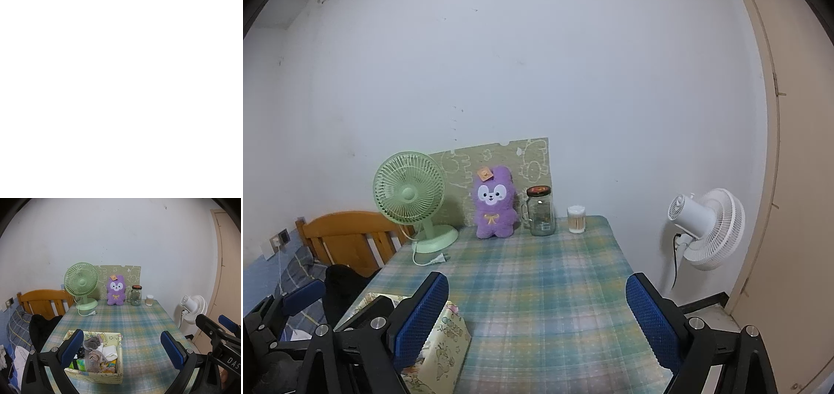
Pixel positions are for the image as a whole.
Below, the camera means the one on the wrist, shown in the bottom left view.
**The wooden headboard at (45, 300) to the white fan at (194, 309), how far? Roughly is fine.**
Straight line: 142 cm.

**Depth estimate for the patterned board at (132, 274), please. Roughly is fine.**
70 cm from the camera.

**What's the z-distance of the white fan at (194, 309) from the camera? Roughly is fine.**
About 64 cm from the camera.

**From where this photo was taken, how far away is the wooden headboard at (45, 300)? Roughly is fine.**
The camera is 70 cm from the wooden headboard at (45, 300).

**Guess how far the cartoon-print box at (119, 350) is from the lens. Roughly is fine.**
Looks like 25 cm.

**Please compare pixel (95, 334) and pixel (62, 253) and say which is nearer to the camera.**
Pixel (95, 334) is the nearer one.

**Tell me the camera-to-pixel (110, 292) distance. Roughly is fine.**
About 66 cm from the camera.

